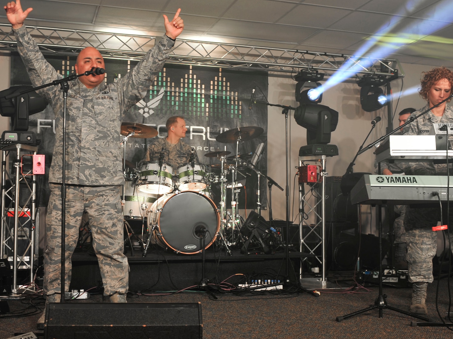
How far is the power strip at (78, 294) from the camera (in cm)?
410.9
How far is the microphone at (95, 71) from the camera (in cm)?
265.2
